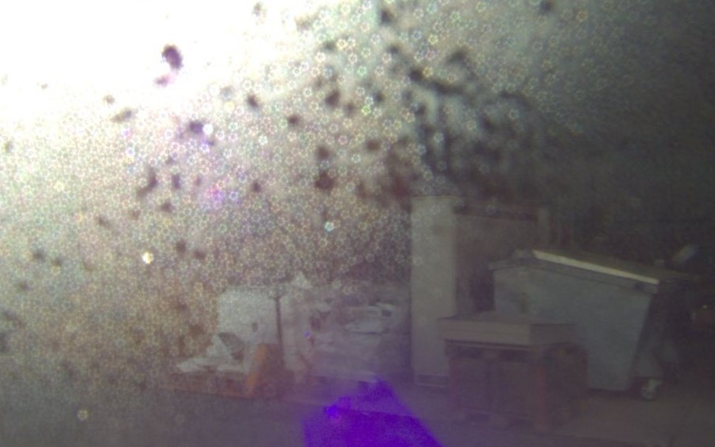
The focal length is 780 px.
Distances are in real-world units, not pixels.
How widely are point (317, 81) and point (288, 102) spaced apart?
180 centimetres

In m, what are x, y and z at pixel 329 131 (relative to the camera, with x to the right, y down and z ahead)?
(-0.78, -2.30, 20.47)

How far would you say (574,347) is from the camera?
7127 mm

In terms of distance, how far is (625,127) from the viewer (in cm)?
1910

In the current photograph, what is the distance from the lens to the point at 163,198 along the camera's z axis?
9.60 meters

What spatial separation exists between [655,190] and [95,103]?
13.7m

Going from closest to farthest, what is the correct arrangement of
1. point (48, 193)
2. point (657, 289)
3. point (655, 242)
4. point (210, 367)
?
point (657, 289) → point (210, 367) → point (655, 242) → point (48, 193)

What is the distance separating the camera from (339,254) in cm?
1182

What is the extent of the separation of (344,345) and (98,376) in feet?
9.41

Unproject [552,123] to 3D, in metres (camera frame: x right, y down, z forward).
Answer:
(4.46, -2.23, 18.96)

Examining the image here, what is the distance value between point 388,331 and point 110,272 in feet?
12.8

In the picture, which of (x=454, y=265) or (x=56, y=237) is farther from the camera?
(x=56, y=237)

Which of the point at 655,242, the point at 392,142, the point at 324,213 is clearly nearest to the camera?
the point at 324,213

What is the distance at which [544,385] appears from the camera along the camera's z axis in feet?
20.7

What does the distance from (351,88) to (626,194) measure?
7829mm

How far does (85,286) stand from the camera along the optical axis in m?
10.2

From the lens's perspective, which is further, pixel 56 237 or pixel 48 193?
pixel 48 193

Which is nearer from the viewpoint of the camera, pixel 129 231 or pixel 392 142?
pixel 129 231

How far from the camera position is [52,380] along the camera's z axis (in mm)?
8273

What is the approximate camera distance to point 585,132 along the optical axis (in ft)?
64.8

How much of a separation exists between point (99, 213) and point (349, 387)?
14.1ft

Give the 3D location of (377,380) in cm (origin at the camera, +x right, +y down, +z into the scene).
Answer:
(20, 156, 808)

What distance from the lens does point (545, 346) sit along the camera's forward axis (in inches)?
260
